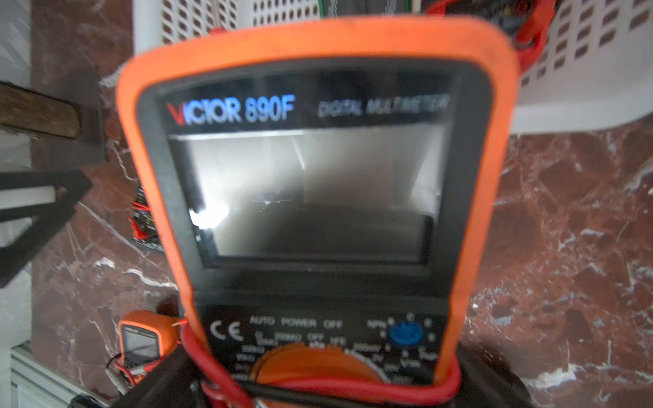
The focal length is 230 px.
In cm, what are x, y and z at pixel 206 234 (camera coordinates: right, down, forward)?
(-2.9, 0.7, 5.8)

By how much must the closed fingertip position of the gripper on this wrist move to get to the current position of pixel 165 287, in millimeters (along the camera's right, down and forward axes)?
(-235, 66, 255)

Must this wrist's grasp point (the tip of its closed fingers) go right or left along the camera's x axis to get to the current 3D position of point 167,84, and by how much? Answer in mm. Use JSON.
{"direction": "left", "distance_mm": 32}

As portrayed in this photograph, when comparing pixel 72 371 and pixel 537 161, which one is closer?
pixel 537 161

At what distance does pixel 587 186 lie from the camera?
19.8 cm

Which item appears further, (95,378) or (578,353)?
(95,378)

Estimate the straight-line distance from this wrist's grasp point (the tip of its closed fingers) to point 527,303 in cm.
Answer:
23.2

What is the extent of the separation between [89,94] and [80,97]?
0.023 meters

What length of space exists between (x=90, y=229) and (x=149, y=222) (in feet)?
0.627

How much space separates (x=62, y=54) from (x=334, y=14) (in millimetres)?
494

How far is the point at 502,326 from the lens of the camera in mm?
222

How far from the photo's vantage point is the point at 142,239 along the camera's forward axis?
30.9 cm

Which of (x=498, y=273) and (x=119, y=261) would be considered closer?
(x=498, y=273)

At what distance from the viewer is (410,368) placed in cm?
6.1

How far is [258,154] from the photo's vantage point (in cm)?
5.1

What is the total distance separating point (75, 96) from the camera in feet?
1.258

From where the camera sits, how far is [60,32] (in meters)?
0.390

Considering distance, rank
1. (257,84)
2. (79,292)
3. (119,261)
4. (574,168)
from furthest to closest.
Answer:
(79,292), (119,261), (574,168), (257,84)

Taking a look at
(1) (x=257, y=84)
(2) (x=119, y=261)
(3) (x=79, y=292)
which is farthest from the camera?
(3) (x=79, y=292)

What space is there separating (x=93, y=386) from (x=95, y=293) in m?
0.167

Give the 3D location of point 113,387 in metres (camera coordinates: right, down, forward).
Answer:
(-0.360, 0.298, 0.401)

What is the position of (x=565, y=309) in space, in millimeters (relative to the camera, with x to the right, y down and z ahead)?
(222, 88, 207)

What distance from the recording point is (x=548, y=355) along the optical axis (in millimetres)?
212

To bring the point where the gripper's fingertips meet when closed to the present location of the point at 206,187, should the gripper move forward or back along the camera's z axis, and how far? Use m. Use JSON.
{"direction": "back", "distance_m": 0.041}

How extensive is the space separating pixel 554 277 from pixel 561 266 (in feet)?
0.035

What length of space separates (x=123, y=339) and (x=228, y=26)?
406mm

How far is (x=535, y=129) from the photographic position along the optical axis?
12.3 centimetres
